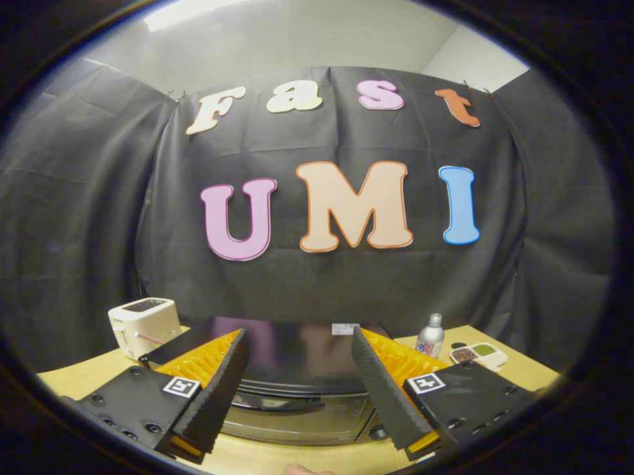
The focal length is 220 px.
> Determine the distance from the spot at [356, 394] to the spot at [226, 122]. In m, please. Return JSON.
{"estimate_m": 0.997}
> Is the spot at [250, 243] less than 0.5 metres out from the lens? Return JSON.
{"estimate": false}
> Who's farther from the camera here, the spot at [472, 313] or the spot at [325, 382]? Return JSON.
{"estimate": "spot at [472, 313]"}
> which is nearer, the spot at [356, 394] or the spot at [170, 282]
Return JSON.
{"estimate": "spot at [356, 394]"}
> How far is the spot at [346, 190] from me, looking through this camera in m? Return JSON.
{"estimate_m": 0.643}
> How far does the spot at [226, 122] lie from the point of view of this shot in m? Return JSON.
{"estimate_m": 0.711}
